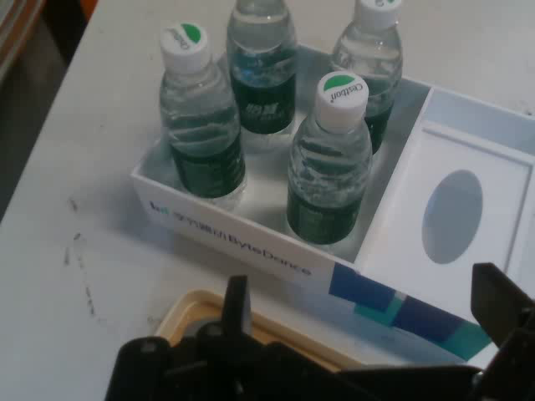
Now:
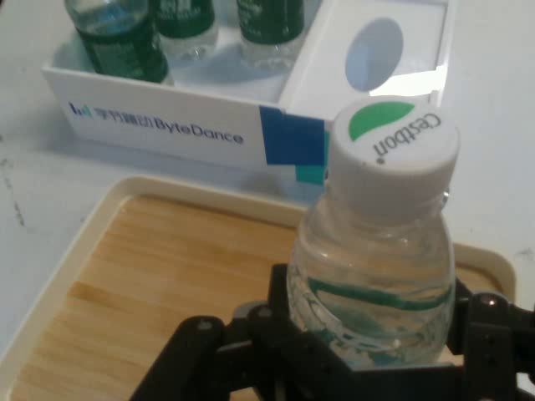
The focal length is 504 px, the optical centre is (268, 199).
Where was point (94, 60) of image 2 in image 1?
[181, 169]
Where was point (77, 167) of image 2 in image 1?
[146, 255]
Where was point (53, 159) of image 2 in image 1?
[124, 241]
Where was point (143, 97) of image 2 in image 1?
[223, 221]
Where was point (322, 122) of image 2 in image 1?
[393, 290]
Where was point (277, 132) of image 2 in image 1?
[346, 281]
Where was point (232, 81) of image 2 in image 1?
hidden
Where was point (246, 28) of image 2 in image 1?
hidden
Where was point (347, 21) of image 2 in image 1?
[430, 169]
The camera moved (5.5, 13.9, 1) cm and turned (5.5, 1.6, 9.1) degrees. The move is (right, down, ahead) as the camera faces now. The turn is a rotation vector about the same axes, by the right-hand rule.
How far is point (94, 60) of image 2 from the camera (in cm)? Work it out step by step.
Match in image 1: (181, 169)
Lens distortion: small
Corrected for the turn = (181, 169) rotated by (-5.5, -1.6, -9.1) degrees = (167, 233)
Shift in y = 233 − 60 = 173 px
Pixels from centre = 233 − 199 = 34 px
Depth = (focal length × move down − pixels from centre × move ahead) / shift = (504 × 13.9 − 34 × 1) / 173 = (7005.6 − 34) / 173 = 6971.6 / 173 = 40.3 cm
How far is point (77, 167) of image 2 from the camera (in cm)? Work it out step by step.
Match in image 1: (146, 255)
Lens distortion: small
Corrected for the turn = (146, 255) rotated by (-5.5, -1.6, -9.1) degrees = (143, 325)
Shift in y = 325 − 167 = 158 px
Pixels from centre = 325 − 199 = 126 px
Depth = (focal length × move down − pixels from centre × move ahead) / shift = (504 × 13.9 − 126 × 1) / 158 = (7005.6 − 126) / 158 = 6879.6 / 158 = 43.5 cm
